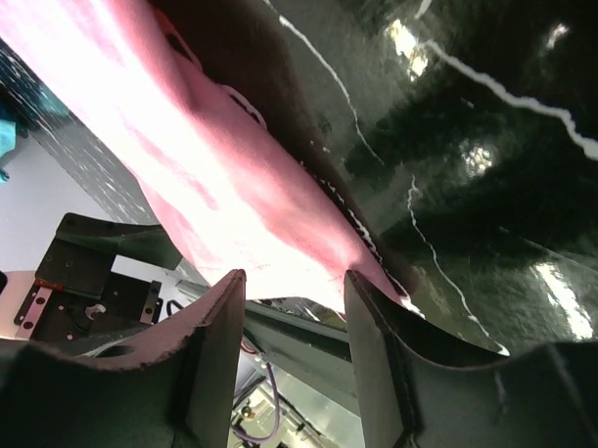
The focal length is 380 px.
<question>please estimate depth for the point at (236, 143)
Reply in plain English.</question>
<answer>Close to 0.118 m.</answer>
<question>Looking at this photo, what's the depth of the point at (117, 32)? Reply in plain English.</question>
<answer>It's about 0.110 m away.</answer>
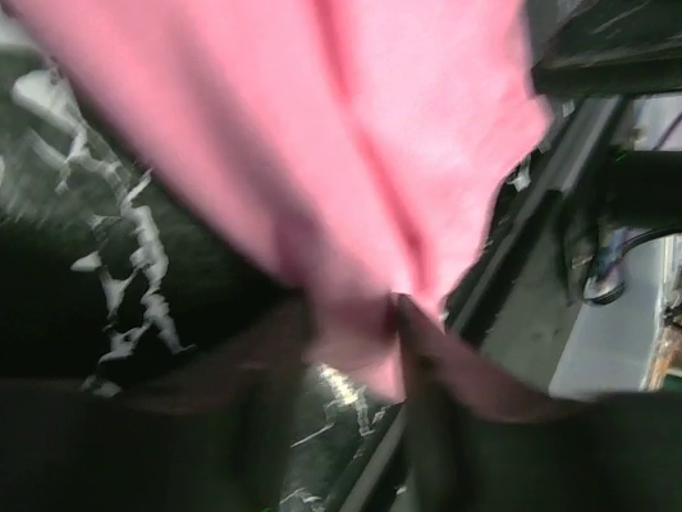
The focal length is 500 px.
<question>please estimate depth for the point at (575, 41)
Reply in plain English.</question>
<answer>Close to 0.194 m.</answer>
<question>Looking at this photo, what's the depth of the point at (55, 366)? Reply in plain English.</question>
<answer>It's about 0.103 m away.</answer>
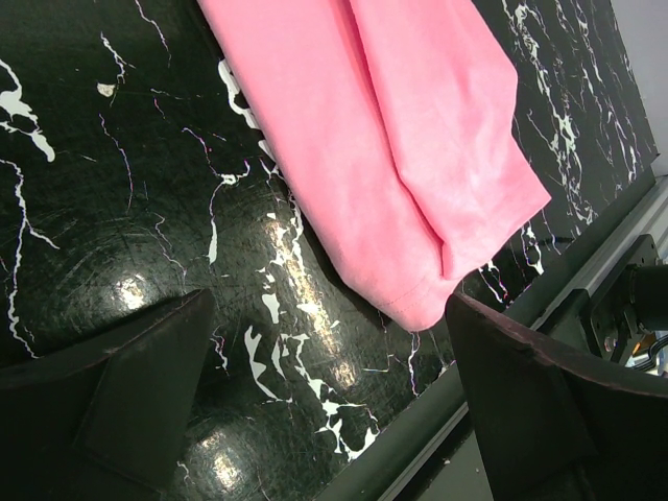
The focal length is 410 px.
<question>please estimate depth for the point at (227, 459)
Reply in plain English.</question>
<answer>Close to 0.164 m.</answer>
<question>Looking at this photo, what's the depth of the point at (159, 255)? Reply in plain English.</question>
<answer>It's about 0.161 m away.</answer>
